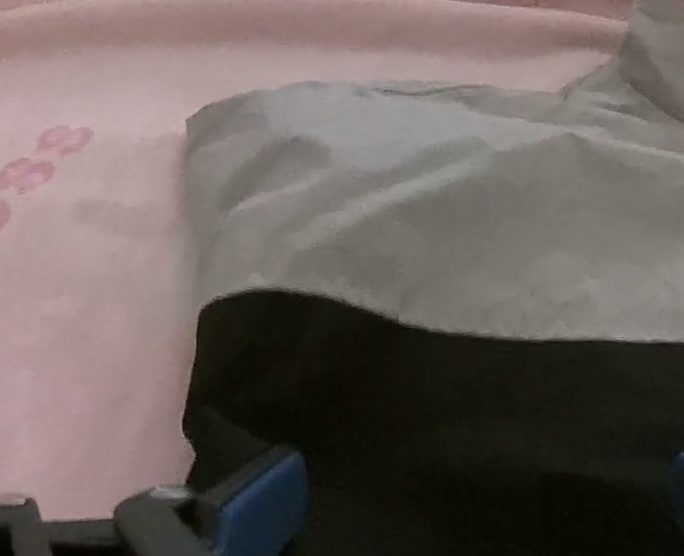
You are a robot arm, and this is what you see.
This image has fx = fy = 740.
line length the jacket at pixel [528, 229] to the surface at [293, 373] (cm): 9
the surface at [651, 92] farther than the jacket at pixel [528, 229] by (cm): 9
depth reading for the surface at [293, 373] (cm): 19
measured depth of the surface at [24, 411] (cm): 20
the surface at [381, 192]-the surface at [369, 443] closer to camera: surface at [369, 443]
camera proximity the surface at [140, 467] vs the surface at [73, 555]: surface at [73, 555]
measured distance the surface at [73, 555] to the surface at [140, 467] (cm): 10
